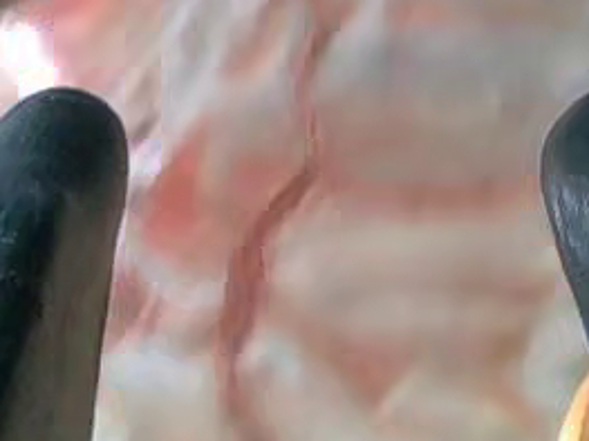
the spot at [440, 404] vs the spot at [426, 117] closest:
The spot at [440, 404]
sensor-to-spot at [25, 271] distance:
7.0 centimeters
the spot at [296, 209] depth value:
36.1 centimeters
